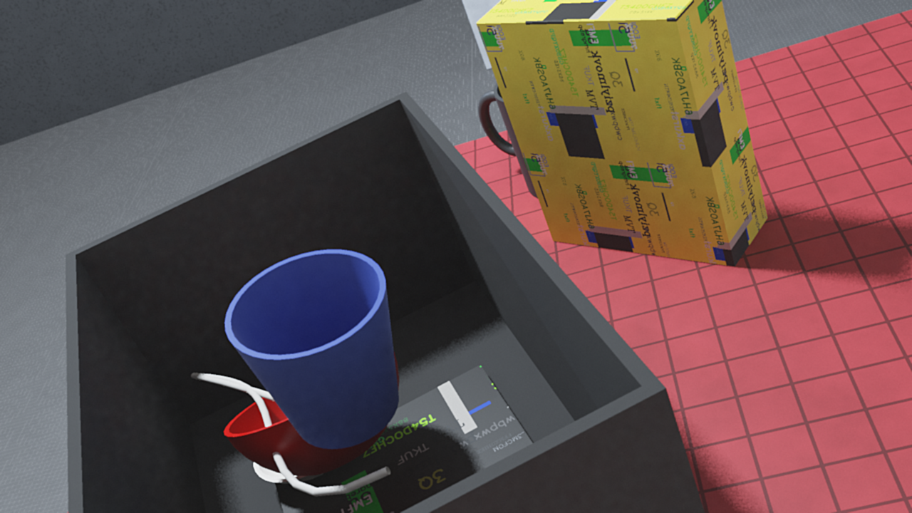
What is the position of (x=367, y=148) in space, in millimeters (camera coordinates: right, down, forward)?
(-63, -77, 744)

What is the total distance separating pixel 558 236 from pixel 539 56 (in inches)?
6.58

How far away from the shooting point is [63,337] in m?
2.40

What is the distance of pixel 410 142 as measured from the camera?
29.61 inches

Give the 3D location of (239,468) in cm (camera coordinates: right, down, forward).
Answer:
(-15.3, 15.0, 73.9)

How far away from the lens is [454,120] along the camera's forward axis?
2605 mm

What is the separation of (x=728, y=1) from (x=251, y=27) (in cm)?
156.4

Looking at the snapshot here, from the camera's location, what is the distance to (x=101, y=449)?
1.833 feet

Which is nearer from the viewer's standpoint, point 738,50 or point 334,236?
point 334,236

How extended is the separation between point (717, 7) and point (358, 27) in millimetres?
2804

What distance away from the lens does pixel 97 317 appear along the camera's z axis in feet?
2.25

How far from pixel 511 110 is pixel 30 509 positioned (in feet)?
5.02

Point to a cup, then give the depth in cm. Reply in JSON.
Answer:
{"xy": [311, 316], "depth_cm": 58.0}

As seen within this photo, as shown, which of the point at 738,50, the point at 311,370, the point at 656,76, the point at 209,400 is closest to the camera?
the point at 311,370

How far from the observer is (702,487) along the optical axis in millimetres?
593

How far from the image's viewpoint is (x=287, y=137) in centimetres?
286.9

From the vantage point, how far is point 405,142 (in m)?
0.75

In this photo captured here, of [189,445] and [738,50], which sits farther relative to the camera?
[738,50]
